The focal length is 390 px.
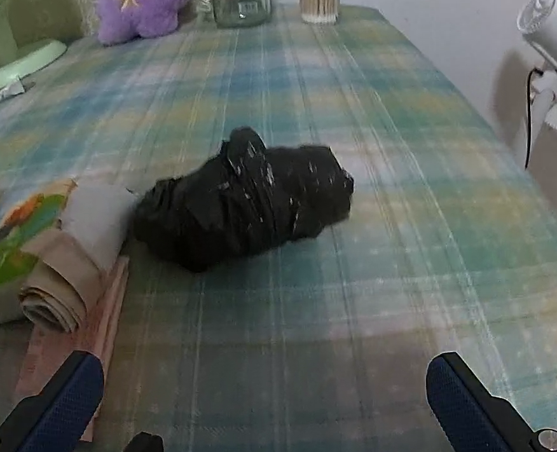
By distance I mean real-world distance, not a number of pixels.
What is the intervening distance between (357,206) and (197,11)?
0.48m

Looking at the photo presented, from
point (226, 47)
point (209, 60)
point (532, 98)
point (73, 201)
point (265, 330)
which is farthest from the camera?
point (532, 98)

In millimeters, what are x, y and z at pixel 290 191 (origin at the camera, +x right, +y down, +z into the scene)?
(6, -16, 175)

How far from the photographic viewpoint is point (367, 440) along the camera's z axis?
11.8cm

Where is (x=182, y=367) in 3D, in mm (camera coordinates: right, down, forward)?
(-37, 55, 142)

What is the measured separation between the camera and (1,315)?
149 mm

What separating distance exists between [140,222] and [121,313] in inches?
1.69

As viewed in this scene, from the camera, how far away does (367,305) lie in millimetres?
159

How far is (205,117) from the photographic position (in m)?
0.29

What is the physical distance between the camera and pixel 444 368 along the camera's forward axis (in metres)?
0.10

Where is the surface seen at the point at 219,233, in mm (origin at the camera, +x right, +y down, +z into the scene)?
(-24, 3, 161)

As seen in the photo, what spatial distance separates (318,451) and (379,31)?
0.48 metres

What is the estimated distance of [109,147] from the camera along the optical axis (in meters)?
0.27

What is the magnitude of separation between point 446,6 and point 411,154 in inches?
19.79

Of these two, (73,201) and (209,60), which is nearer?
(73,201)

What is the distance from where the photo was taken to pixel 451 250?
0.584ft

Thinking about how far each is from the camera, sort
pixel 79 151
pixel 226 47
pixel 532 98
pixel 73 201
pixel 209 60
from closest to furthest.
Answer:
pixel 73 201
pixel 79 151
pixel 209 60
pixel 226 47
pixel 532 98

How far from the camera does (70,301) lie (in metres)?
0.13

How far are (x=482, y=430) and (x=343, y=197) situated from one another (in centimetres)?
13.1

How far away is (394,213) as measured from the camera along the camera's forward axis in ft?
0.65

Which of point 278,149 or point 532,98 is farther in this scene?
point 532,98

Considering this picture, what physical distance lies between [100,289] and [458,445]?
0.14 metres
